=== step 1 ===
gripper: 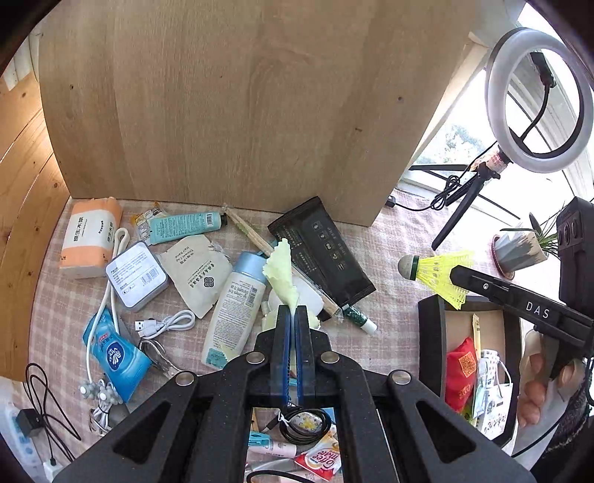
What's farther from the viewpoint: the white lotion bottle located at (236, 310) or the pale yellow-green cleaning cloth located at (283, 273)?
white lotion bottle
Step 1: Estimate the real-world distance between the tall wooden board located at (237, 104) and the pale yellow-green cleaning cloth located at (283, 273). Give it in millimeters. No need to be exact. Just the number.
188
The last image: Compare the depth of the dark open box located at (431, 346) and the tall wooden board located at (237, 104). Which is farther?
dark open box
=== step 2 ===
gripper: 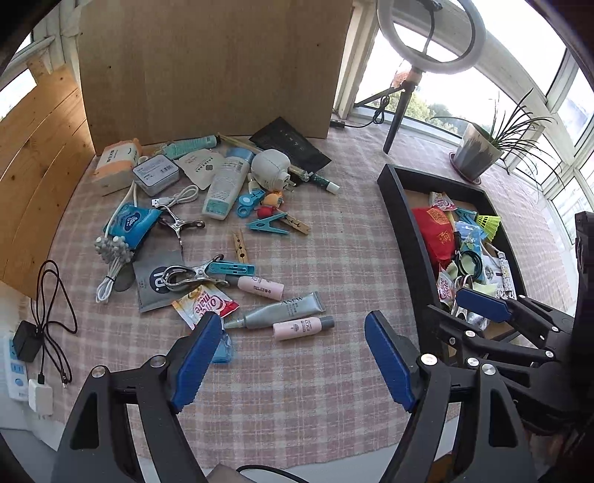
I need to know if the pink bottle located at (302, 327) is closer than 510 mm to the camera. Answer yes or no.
Yes
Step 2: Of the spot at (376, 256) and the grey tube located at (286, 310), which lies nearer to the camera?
grey tube located at (286, 310)
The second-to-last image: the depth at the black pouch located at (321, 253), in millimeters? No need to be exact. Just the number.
278
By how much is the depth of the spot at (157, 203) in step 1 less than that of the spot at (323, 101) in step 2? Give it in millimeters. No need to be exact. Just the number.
95
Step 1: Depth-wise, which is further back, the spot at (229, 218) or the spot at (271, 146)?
spot at (229, 218)
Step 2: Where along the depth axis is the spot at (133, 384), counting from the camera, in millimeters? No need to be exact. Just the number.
56
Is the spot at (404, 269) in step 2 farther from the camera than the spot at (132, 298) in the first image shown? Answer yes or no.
Yes
